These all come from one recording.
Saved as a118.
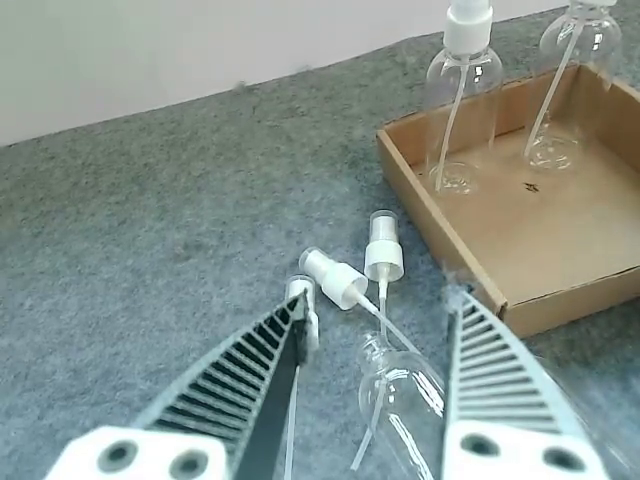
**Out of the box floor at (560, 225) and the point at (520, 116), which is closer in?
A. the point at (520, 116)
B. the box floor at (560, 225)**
B.

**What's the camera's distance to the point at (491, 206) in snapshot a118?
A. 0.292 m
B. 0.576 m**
A.

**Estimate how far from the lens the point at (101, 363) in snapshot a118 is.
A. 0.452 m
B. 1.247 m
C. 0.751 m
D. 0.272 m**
D.

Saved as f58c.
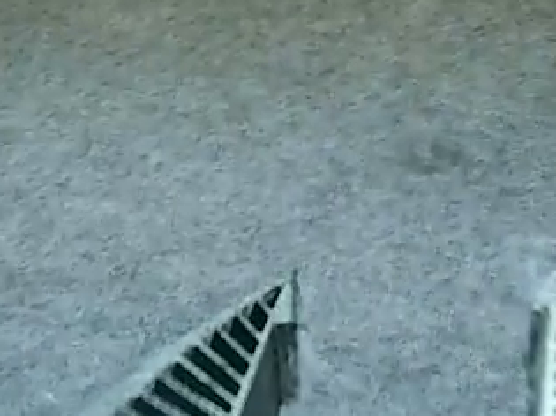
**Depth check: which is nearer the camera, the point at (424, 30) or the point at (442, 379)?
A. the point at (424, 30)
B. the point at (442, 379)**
B.

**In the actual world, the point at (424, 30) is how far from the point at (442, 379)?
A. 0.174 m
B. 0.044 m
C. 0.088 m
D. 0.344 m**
A.

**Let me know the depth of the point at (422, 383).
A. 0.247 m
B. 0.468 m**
A.

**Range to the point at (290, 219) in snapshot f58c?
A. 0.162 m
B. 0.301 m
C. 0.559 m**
B.

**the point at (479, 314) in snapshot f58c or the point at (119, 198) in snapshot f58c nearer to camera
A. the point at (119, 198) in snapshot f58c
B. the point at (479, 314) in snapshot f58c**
B.

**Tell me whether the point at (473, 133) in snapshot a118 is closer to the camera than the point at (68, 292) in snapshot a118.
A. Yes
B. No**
A.

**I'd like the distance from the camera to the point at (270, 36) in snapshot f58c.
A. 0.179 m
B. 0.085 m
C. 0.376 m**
C.

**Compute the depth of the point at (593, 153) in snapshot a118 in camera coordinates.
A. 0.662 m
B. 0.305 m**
B.

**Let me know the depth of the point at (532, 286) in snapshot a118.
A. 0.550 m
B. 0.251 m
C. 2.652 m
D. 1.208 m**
B.

